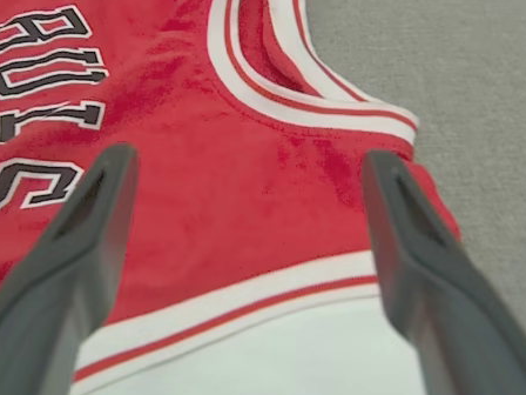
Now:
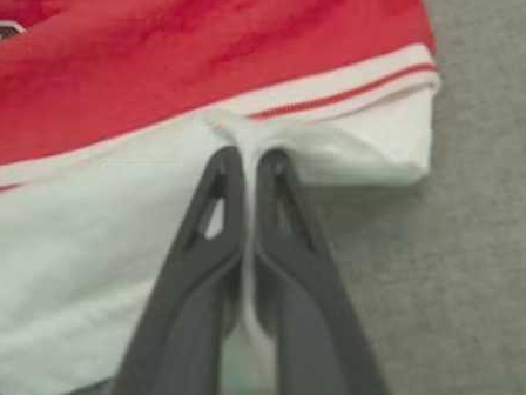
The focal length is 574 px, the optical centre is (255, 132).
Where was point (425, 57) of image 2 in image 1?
hidden
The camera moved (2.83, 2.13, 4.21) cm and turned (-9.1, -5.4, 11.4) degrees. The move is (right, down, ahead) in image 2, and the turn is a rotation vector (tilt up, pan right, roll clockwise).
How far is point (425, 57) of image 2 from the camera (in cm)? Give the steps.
Same point in image 1: hidden, so can't triangulate
Depth by eye: about 15.6 cm
